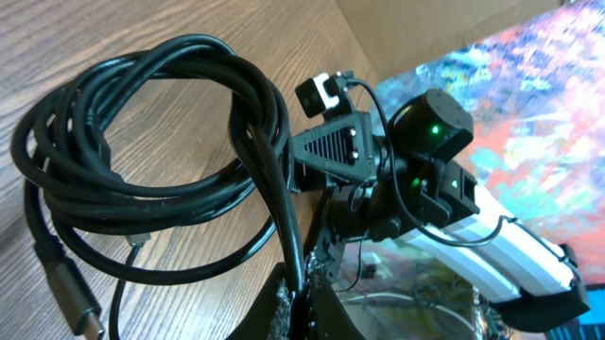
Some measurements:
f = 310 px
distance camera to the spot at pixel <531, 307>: 17.0 in.
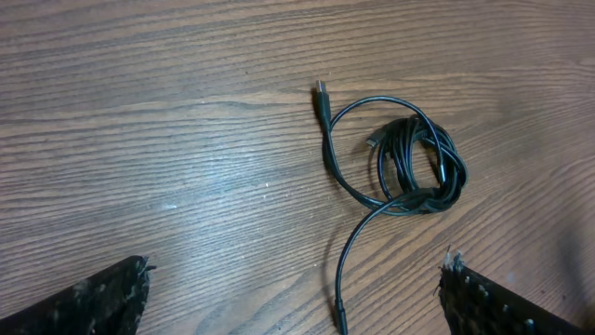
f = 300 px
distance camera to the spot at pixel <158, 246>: 8.6 in.
